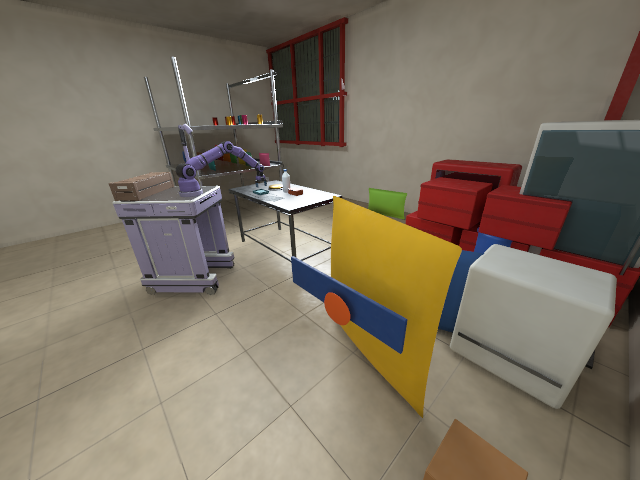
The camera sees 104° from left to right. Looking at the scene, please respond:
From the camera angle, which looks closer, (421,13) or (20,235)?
(421,13)

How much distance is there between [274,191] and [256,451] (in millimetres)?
2386

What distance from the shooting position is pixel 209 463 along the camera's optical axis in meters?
1.225

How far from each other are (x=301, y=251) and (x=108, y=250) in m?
2.662

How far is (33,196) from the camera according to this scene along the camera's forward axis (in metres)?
3.694

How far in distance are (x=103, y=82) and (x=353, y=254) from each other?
4.915 m

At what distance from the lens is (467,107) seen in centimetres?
311.5

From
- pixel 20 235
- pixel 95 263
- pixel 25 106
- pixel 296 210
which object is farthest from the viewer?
pixel 20 235

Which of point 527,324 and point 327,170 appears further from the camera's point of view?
point 327,170

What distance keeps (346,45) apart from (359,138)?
1.432 m

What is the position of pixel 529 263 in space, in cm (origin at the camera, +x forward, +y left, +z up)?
(149.6, -124.5, -14.0)

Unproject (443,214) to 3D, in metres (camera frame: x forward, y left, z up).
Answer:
(2.558, -1.255, 0.259)

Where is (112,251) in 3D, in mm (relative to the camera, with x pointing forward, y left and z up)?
(3415, 2814, -156)

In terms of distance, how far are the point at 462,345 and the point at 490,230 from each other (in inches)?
45.40

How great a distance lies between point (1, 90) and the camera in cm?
324.4

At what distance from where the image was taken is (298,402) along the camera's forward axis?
148.3 cm

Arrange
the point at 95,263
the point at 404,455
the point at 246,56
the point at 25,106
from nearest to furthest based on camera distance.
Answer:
the point at 404,455
the point at 95,263
the point at 25,106
the point at 246,56

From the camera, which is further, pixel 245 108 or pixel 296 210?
pixel 245 108

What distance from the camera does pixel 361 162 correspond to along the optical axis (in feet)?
14.908

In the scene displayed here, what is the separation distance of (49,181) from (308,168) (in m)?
4.297

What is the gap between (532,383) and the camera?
4.722ft

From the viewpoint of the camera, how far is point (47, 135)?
3.615 metres

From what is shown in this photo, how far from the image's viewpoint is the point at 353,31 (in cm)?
391.3
